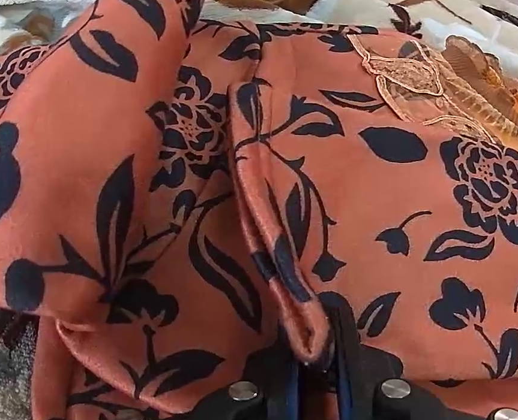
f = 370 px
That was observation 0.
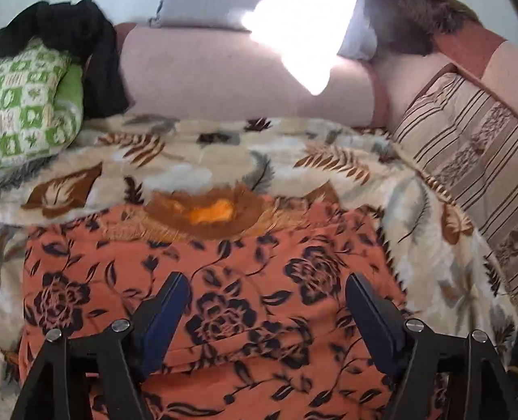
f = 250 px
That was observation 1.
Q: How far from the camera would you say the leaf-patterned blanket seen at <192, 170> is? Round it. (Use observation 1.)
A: I'd estimate 0.40 metres.
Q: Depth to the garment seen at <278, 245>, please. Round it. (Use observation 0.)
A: Roughly 0.12 metres from the viewpoint.
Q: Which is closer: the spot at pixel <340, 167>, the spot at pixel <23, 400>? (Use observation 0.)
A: That's the spot at pixel <23, 400>.
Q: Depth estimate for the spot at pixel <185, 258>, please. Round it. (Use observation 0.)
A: Somewhere near 0.13 metres.
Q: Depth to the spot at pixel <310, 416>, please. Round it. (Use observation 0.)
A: 0.10 metres.
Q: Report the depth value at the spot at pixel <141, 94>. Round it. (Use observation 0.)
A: Estimated at 0.11 metres.
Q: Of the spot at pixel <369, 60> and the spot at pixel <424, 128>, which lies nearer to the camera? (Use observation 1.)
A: The nearer one is the spot at pixel <424, 128>.
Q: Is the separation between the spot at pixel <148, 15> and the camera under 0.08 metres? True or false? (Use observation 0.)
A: false
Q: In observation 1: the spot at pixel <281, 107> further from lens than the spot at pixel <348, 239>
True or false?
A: true
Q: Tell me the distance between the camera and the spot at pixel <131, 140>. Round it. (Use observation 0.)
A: Roughly 0.10 metres from the viewpoint.
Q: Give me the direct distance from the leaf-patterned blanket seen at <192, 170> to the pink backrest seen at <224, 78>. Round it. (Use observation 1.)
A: Roughly 0.22 metres in a straight line.
